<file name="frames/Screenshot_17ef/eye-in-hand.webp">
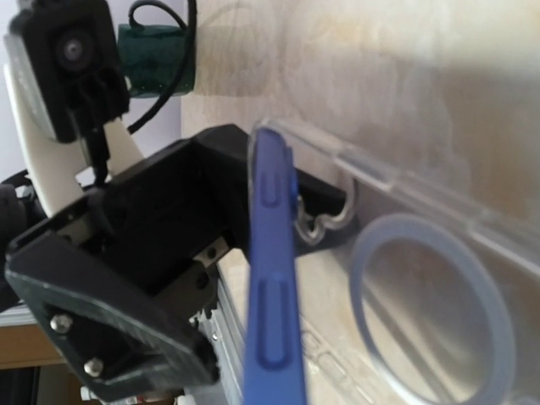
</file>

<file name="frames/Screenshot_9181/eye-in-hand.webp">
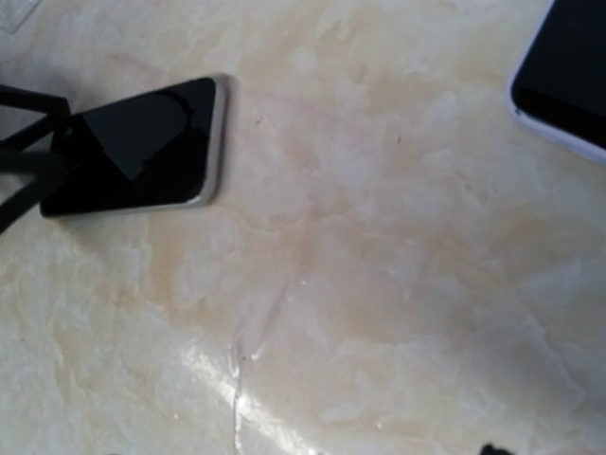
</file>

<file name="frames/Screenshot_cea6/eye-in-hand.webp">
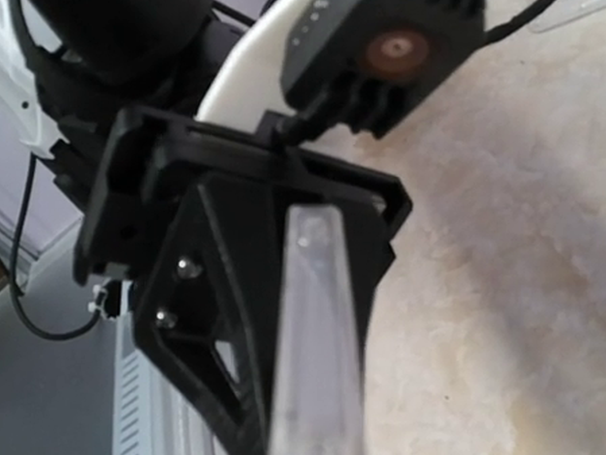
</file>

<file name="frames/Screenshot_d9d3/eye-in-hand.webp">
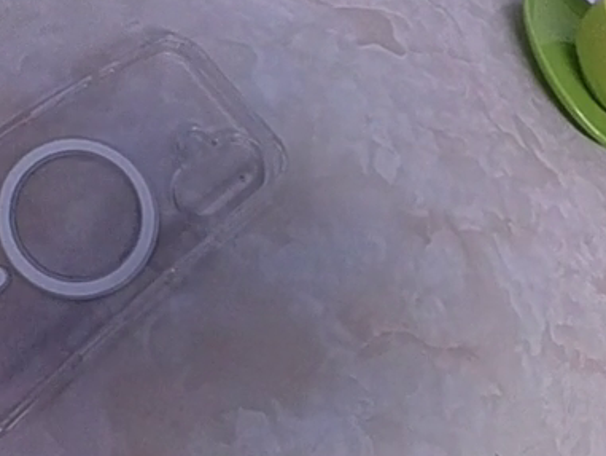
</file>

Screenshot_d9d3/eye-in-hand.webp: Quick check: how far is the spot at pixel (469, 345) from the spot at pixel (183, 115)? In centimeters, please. Approximately 15.4 cm.
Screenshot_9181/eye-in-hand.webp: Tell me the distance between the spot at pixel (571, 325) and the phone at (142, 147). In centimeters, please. I get 22.7 cm.
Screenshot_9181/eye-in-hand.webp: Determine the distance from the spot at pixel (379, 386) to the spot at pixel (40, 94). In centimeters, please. Close to 27.9 cm.
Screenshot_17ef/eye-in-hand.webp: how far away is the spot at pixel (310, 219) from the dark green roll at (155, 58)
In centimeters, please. roughly 36.5 cm
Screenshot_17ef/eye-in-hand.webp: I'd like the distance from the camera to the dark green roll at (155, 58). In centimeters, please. Maybe 45.2 cm.
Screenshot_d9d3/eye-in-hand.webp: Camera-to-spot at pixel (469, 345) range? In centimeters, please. Estimated at 23.6 cm.
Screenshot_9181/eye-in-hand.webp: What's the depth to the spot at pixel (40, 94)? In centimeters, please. Its depth is about 29.6 cm.
